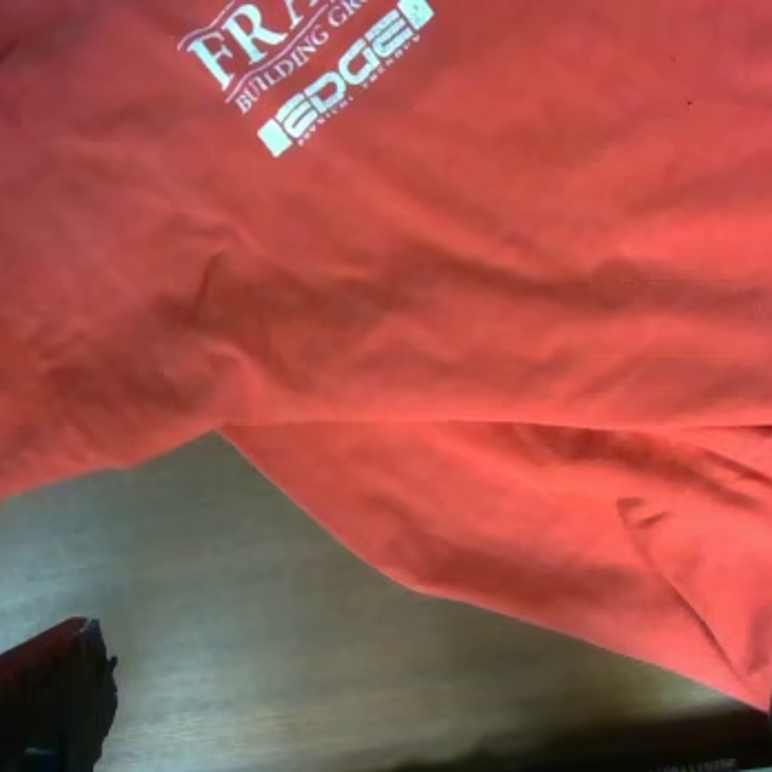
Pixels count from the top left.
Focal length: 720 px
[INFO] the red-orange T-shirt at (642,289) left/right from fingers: 92mm to the right
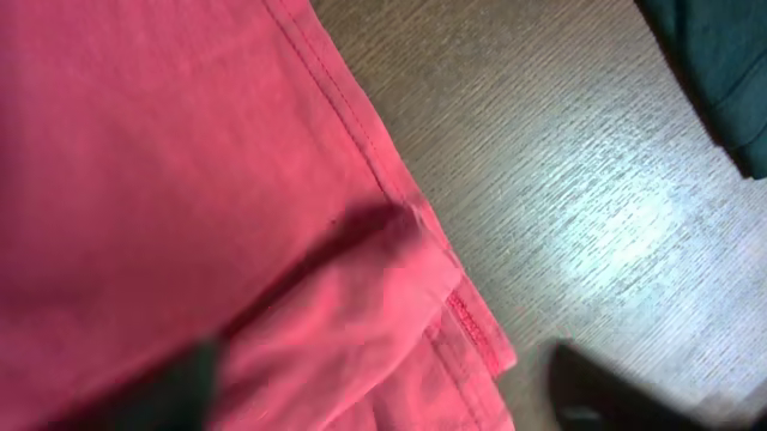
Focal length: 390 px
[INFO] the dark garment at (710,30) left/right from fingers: 149mm to the right
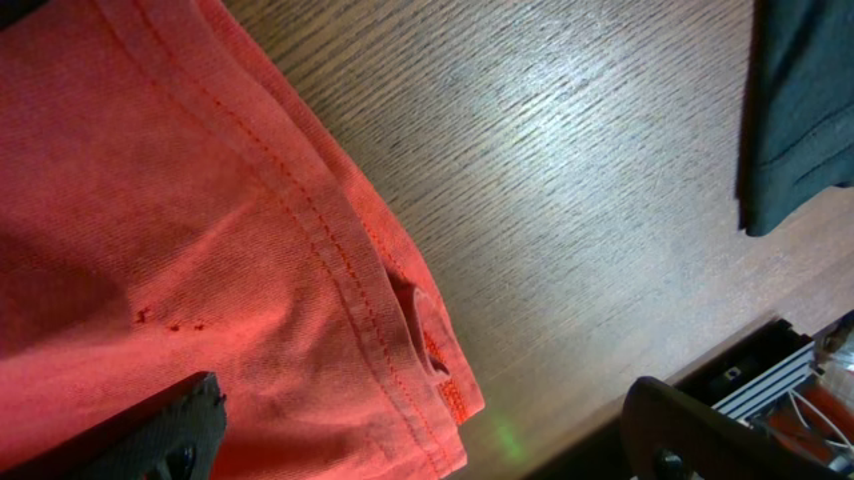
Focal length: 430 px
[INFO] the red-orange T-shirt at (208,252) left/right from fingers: 51mm to the left
